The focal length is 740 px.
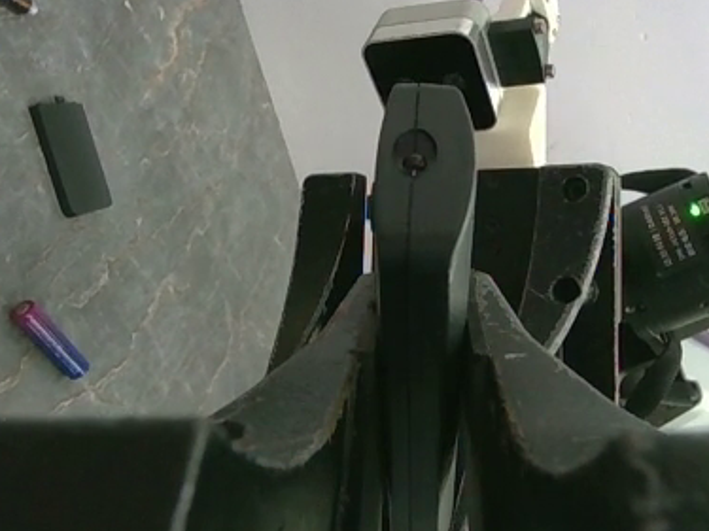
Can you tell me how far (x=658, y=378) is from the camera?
33.6 centimetres

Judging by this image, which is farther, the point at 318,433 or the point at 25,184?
the point at 25,184

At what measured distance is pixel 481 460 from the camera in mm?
91

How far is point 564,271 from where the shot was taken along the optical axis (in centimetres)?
20.4

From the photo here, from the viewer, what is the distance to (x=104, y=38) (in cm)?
44.4

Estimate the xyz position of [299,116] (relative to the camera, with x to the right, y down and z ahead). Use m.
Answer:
(-0.055, -0.153, 0.756)

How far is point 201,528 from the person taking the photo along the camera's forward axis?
0.130 ft

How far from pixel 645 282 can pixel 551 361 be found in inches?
8.01

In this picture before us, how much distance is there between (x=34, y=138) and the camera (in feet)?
1.191

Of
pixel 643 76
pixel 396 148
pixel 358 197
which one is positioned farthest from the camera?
pixel 643 76

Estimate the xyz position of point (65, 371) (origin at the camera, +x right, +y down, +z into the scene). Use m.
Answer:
(-0.125, 0.045, 0.345)

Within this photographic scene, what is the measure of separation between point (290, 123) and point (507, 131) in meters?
0.533

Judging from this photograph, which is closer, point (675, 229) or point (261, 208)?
point (675, 229)

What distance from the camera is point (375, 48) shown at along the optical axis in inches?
9.72

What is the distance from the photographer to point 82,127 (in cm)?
39.4

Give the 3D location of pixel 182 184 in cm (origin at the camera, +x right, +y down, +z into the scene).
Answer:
(-11.2, -5.4, 50.2)

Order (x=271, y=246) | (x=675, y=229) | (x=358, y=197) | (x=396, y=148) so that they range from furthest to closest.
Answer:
(x=271, y=246) > (x=675, y=229) > (x=358, y=197) > (x=396, y=148)

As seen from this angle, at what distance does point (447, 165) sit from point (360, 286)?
0.046 m

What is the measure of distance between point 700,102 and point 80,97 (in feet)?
1.888

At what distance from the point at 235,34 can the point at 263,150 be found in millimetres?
108

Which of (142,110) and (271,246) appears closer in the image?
(142,110)

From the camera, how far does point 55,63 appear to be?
393 millimetres

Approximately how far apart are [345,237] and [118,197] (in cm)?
21.9
